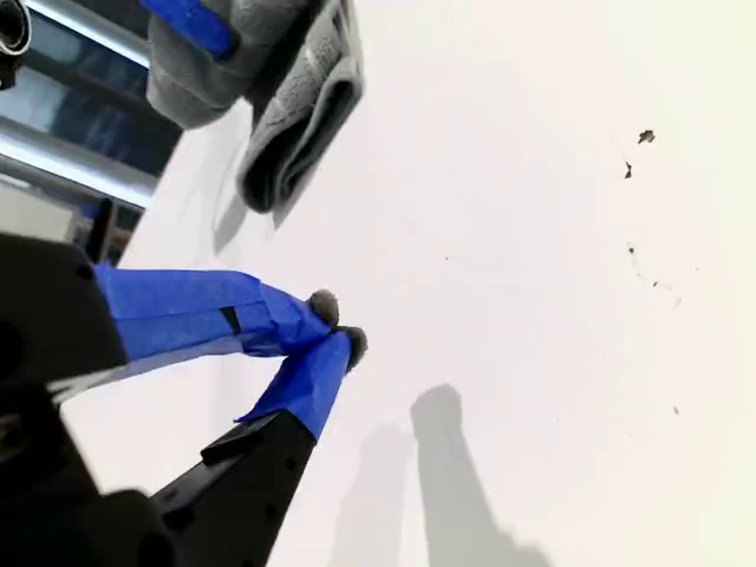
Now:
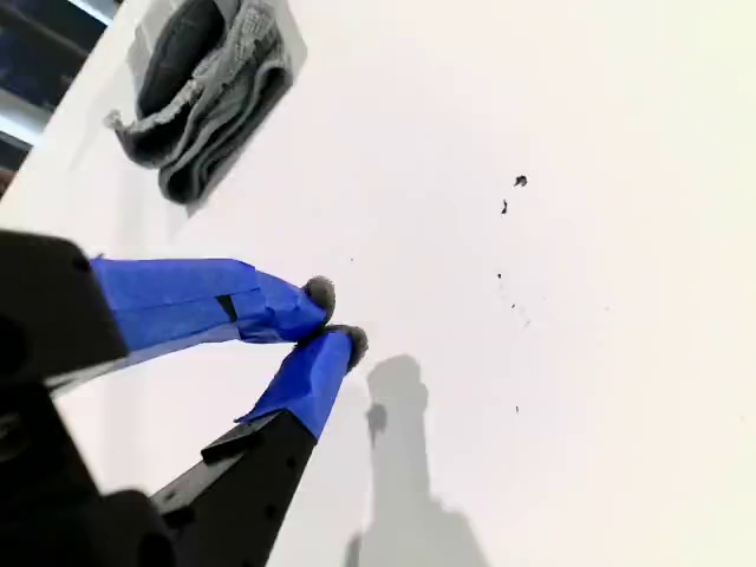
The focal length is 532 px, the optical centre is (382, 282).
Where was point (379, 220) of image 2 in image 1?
[472, 208]
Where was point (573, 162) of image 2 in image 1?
[714, 103]
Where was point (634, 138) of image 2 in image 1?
out of view
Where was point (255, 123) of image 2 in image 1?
[331, 134]
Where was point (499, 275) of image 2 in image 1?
[630, 250]
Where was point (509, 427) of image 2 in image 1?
[667, 432]
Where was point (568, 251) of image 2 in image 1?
[723, 207]
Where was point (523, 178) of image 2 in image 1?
[650, 133]
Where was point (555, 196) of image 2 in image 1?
[695, 146]
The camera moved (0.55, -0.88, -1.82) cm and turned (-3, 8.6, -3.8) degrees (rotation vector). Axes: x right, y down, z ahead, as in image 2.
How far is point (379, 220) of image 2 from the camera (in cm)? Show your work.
Match in image 1: (472, 208)
Lens distortion: small
Corrected for the turn = (472, 208) rotated by (3, -8.6, 3.8) degrees = (397, 184)
Parallax in y = 184 - 220 = -36 px
Pixels from centre = 184 - 282 = -98 px
Depth = (focal length × move down - pixels from centre × move ahead) / parallax = (532 × (-0.88) - (-98) × (-1.82)) / (-36) = (-468.16 - 178.36) / (-36) = -646.52 / (-36) = 18.0 cm
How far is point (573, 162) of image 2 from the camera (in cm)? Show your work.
Match in image 1: (714, 103)
Lens distortion: small
Corrected for the turn = (714, 103) rotated by (3, -8.6, 3.8) degrees = (627, 106)
Parallax in y = 106 - 162 = -56 px
Pixels from centre = 106 - 282 = -176 px
Depth = (focal length × move down - pixels from centre × move ahead) / parallax = (532 × (-0.88) - (-176) × (-1.82)) / (-56) = (-468.16 - 320.32) / (-56) = -788.48 / (-56) = 14.1 cm
